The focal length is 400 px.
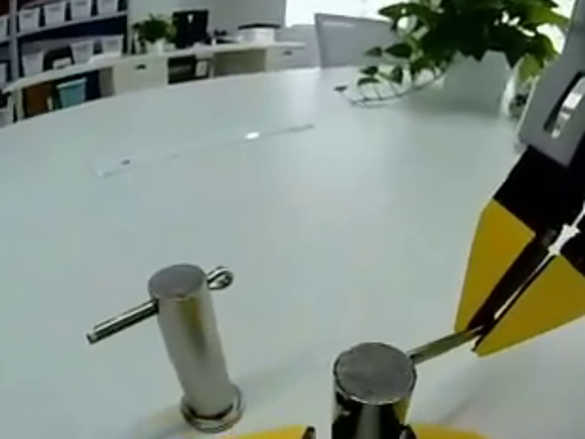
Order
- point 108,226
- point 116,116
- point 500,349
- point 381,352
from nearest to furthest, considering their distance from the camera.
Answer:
point 381,352, point 500,349, point 108,226, point 116,116

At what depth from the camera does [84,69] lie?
2719 mm

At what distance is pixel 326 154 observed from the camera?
43.5 cm

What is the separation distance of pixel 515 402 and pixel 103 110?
2.743ft

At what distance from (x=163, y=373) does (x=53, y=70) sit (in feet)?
11.508

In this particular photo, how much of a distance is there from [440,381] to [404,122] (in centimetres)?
48.9

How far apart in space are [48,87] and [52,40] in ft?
2.131

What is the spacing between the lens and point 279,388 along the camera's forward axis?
6.22 inches

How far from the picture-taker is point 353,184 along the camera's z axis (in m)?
0.356

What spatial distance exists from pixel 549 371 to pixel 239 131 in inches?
18.12

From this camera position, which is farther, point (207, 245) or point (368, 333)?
point (207, 245)

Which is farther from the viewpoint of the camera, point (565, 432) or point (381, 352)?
point (565, 432)

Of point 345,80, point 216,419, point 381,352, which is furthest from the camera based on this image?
point 345,80

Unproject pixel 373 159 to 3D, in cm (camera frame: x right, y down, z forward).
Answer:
(8.6, -6.4, 41.8)

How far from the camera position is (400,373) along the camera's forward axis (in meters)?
0.086

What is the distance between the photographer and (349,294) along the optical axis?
0.215m

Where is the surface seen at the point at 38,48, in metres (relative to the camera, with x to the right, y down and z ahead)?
(-3.104, -2.080, 3.791)

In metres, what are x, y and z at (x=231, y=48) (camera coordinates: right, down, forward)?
(-0.529, -1.411, 3.079)

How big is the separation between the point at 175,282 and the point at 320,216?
0.190m

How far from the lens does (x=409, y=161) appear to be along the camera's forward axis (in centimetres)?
41.5

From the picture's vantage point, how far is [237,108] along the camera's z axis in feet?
2.160

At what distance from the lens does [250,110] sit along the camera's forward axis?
0.640 m

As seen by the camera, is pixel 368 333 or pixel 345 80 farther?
pixel 345 80
